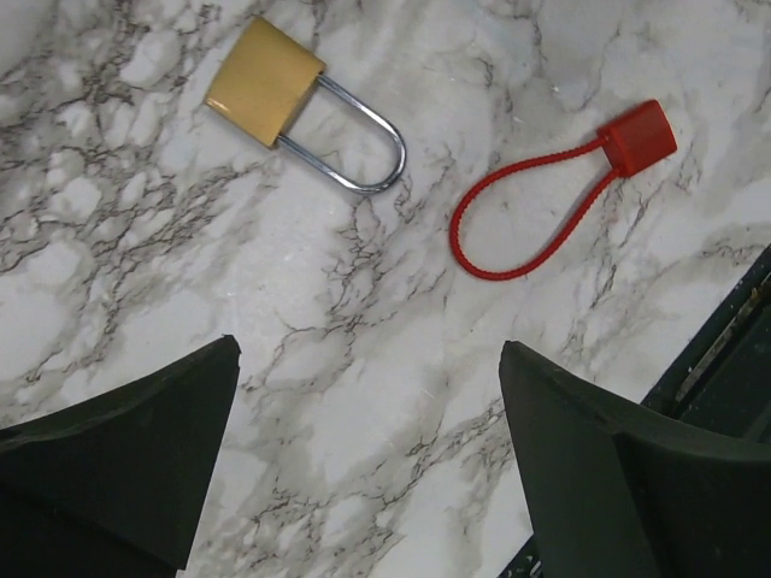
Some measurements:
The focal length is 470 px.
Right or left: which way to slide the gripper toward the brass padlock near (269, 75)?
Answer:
Left
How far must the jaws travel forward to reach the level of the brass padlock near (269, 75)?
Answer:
177 mm
